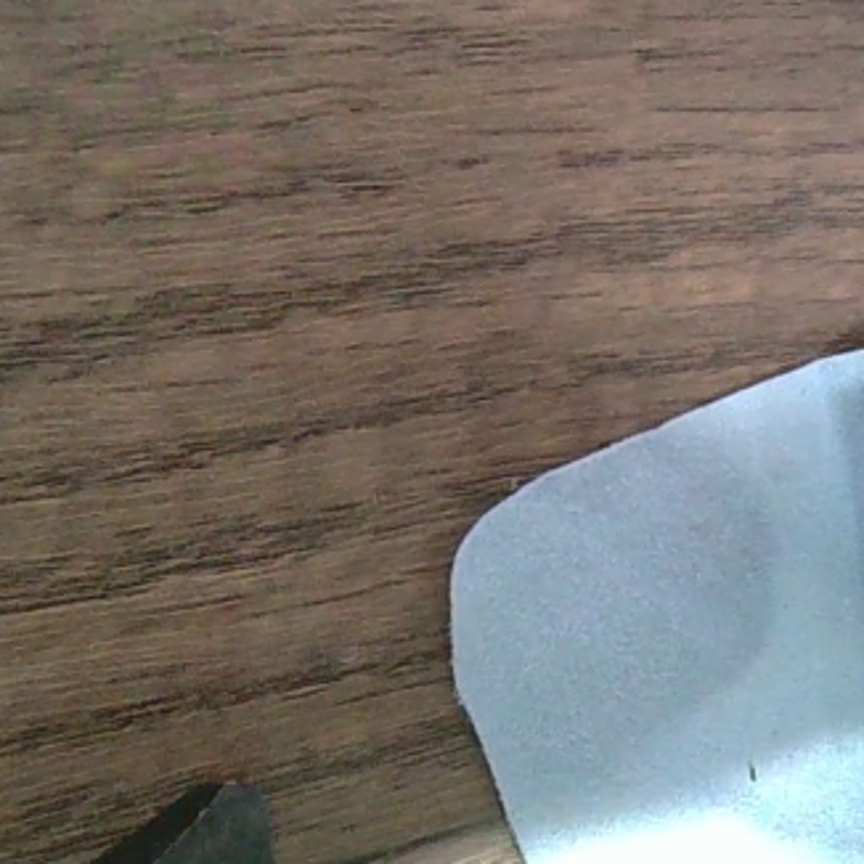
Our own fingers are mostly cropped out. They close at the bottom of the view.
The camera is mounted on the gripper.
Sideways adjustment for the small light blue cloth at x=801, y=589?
That's 1 in to the right.
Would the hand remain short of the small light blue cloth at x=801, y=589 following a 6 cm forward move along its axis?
no
